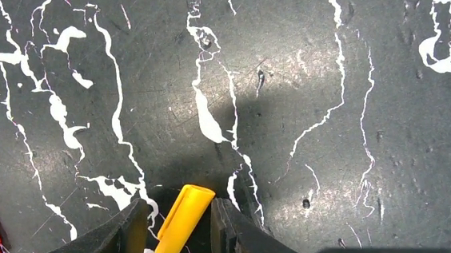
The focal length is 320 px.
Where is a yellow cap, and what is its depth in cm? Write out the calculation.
Location: (193, 199)
Edge pixels: (168, 215), (193, 230)
Apparent size = √((193 − 168)² + (230 − 215)²) = 29 px
Actual size ≈ 1.4 cm
Depth = focal length × actual size ÷ apparent size = 320 × 1.4 ÷ 29 = 15.4 cm
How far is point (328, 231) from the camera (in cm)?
14.8
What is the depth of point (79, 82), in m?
0.15
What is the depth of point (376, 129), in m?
0.14
